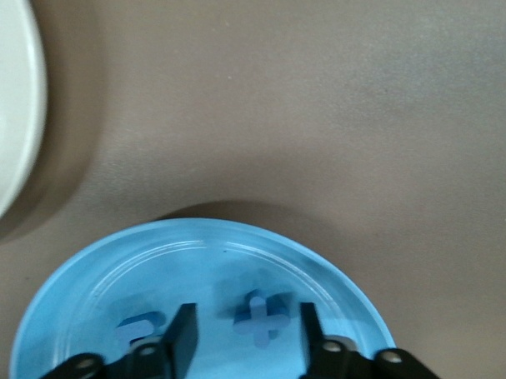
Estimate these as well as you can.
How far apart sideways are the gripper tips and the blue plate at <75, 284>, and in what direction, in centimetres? Left 8.7 cm.
